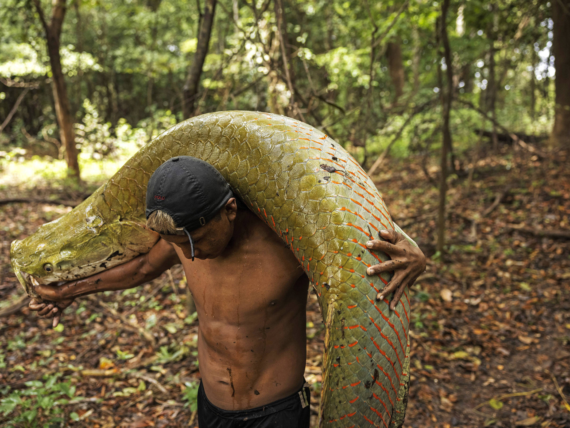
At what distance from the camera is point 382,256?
4.07 ft

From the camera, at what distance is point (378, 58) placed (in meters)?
4.03

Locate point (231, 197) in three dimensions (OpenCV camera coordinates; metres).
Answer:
(-0.18, -0.06, 1.36)

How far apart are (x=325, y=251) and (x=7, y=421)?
8.73 feet

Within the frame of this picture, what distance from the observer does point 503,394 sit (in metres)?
3.07

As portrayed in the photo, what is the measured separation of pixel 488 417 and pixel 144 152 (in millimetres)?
2878

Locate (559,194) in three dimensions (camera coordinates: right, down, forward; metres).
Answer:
(3.95, -0.28, 5.85)

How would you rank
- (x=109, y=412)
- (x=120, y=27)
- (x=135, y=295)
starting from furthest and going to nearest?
(x=120, y=27) → (x=135, y=295) → (x=109, y=412)

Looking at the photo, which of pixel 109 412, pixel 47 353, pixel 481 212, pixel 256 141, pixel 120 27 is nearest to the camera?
pixel 256 141

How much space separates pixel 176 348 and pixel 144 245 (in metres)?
2.13

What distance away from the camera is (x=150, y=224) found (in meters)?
1.27

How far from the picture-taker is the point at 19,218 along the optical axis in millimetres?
6726

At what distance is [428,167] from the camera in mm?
8887

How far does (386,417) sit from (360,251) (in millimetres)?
544

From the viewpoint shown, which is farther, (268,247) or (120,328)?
(120,328)

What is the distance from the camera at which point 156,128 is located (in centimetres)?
787

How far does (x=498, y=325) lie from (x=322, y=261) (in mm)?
3431

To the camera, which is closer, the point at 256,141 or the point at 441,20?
the point at 256,141

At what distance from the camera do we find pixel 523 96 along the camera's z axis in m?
16.1

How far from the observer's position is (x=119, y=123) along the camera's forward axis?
1052 centimetres

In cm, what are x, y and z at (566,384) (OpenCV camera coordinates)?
(210, 127, 303)

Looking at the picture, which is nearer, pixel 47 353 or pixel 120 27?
pixel 47 353

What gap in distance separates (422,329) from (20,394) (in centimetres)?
331
